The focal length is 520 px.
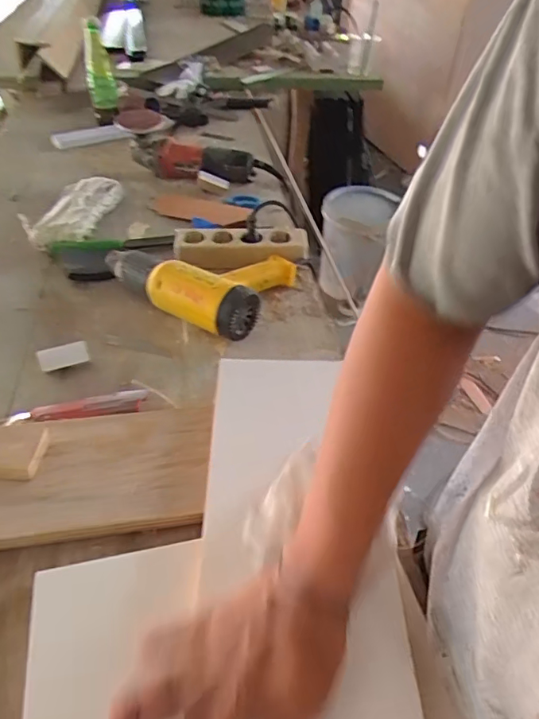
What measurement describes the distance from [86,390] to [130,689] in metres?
0.35

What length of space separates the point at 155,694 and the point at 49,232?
0.69 m

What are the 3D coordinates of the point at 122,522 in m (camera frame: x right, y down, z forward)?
(-0.133, 0.148, 0.474)

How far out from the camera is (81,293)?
2.502 ft

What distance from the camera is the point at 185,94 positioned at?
4.261ft

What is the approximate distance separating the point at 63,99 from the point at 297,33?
718mm

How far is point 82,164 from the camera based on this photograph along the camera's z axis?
1051 millimetres

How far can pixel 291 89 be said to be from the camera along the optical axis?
4.725ft

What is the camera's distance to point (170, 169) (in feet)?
3.35

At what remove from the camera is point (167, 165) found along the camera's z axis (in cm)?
102.1

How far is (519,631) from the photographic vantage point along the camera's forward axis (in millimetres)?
258

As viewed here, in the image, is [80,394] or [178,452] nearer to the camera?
[178,452]

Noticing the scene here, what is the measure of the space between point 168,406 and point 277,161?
1278 millimetres

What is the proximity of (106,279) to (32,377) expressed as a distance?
0.21m

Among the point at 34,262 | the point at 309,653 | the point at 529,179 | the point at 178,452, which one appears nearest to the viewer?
the point at 529,179

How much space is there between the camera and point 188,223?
902 millimetres

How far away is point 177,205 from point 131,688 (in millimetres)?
787

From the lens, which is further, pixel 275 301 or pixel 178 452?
pixel 275 301

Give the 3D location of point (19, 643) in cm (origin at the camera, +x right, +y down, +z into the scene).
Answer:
(-19.8, 22.5, 41.3)

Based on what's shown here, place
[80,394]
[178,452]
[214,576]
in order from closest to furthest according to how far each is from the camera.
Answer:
[214,576], [178,452], [80,394]

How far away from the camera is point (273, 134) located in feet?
4.99

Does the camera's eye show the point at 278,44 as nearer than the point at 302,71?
No

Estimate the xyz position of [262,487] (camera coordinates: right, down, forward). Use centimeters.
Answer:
(-0.6, 12.1, 49.0)
